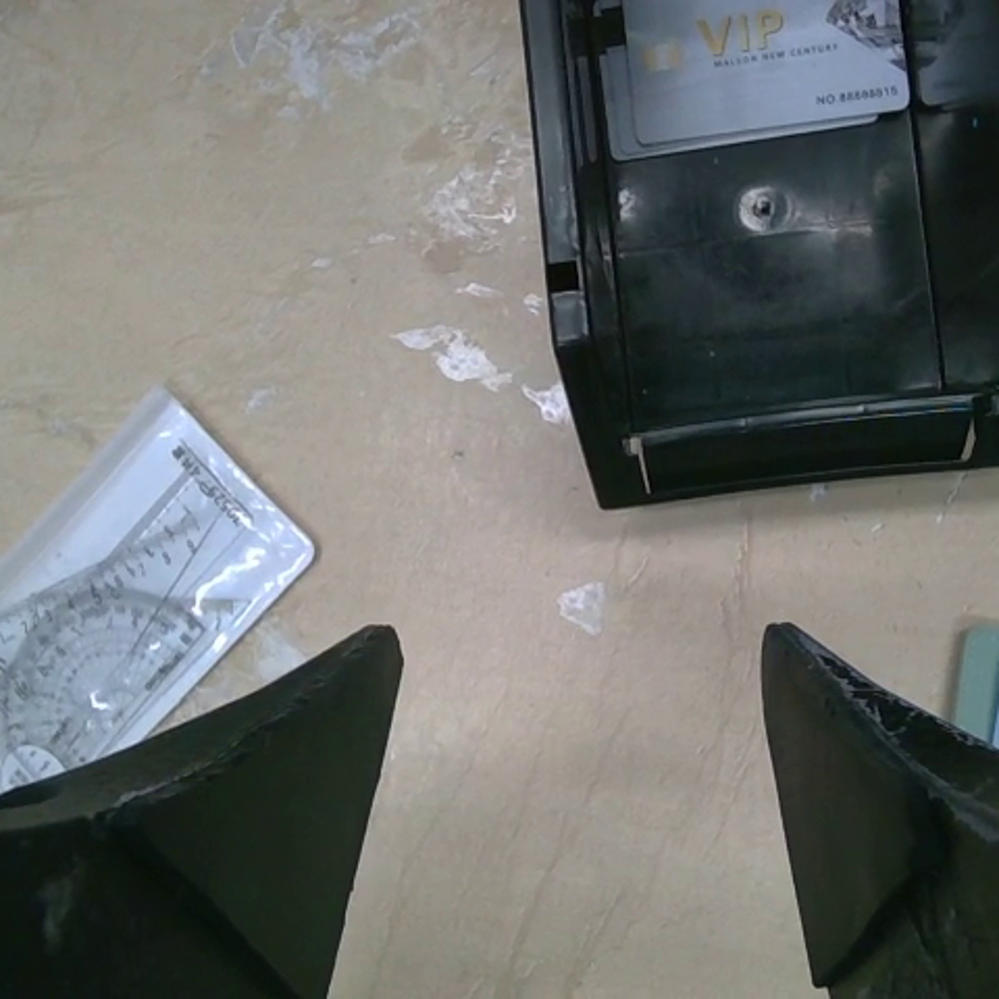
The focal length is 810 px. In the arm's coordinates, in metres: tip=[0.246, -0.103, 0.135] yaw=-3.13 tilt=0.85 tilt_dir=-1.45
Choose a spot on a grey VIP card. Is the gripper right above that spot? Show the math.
Grey VIP card: at (721, 71)
Where the gripper would land: (635, 587)
Error right in the picture ≈ 0.028 m
Error up in the picture ≈ 0.164 m
Picture right, in the arm's axes = (cos(yaw), sin(yaw)) = (cos(-3.13), sin(-3.13)) = (-1.000, -0.012)
Picture up, in the arm's axes = (-sin(yaw), cos(yaw)) = (0.012, -1.000)
Move = error right × picture right + error up × picture up = 0.028 × (-1.000, -0.012) + 0.164 × (0.012, -1.000) = (-0.026, -0.164) m
Target = tip + move = (0.246, -0.103) + (-0.026, -0.164) = (0.220, -0.267) m
Distance to move = √((-0.026)² + (-0.164)²) = 0.166 m
Lined up (within 0.02 m)? 0.166 ≥ 0.02, so no
